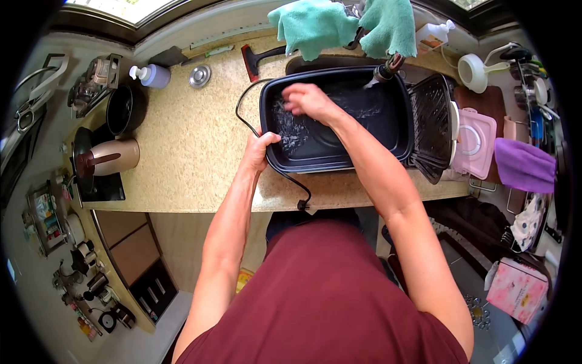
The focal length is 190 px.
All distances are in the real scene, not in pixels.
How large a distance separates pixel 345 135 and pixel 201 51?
561 mm

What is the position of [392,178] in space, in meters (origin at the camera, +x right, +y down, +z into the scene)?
(0.180, -0.015, 0.276)

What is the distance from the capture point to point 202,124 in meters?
0.556

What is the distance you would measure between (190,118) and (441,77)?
0.733m

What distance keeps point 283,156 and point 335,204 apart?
0.237 metres

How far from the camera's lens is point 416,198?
257 mm

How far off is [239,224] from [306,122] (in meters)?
0.296

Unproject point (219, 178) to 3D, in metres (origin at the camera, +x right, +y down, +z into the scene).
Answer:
(-0.217, -0.030, 0.600)

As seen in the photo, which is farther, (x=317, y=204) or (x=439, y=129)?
(x=317, y=204)

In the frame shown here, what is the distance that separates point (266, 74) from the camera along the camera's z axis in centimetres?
49.2

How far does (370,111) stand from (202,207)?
626 mm

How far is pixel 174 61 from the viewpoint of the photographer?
46.6cm

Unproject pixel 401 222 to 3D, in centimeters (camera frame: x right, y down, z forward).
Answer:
(19.1, 5.5, 25.8)

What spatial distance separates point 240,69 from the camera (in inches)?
19.46

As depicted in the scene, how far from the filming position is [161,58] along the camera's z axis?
1.386 ft

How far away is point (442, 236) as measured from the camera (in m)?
1.397

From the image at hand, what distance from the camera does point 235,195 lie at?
0.404m

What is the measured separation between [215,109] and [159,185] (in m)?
0.382

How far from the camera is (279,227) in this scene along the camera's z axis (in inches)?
25.84
